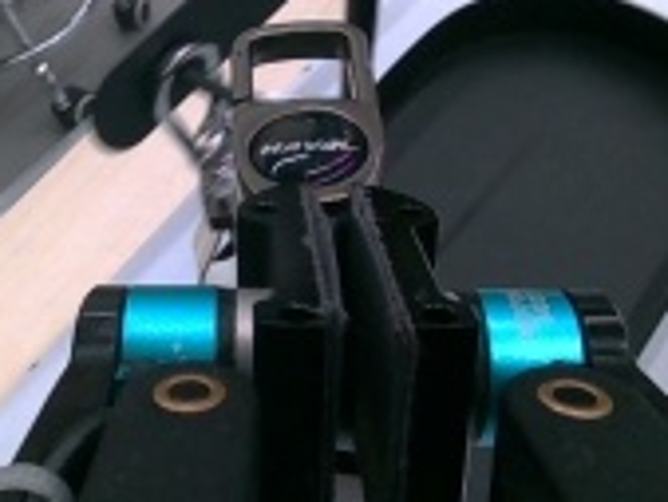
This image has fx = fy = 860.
pixel (x=642, y=361) range from camera - 0.36 metres
lens-to-pixel (x=424, y=337) distance - 0.08 metres
Euclidean distance pixel (x=492, y=191) to pixel (x=69, y=258) - 0.20 metres
